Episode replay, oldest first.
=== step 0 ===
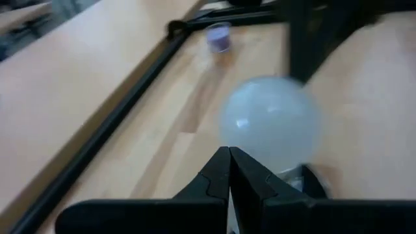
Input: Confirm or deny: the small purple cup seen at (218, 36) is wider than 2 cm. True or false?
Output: true
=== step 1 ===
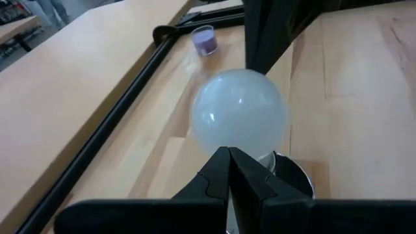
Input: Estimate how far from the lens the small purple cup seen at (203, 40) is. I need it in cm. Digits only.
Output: 43.2
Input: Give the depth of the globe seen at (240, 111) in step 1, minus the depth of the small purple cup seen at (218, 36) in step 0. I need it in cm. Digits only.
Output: -31.0
